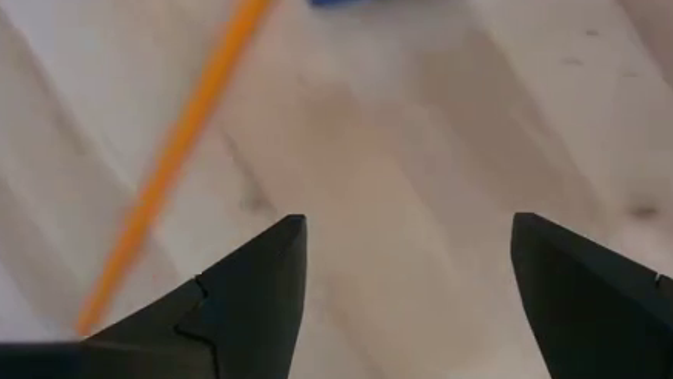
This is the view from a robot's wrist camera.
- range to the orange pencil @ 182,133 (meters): 0.173
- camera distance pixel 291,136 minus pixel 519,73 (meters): 0.025
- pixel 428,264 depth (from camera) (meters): 0.159
